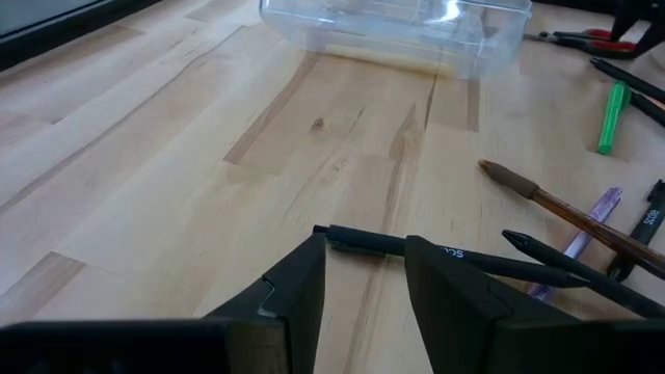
Point the gripper at the black pen at (619, 269): going by the camera picture, up or down? Format: JSON
Answer: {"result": "down"}
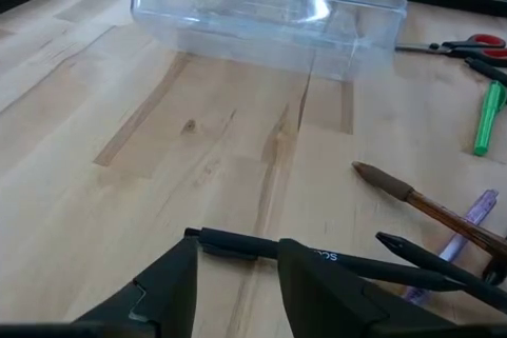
Point the gripper at the black pen at (495, 272): going by the camera picture, up or down? Format: JSON
Answer: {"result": "down"}
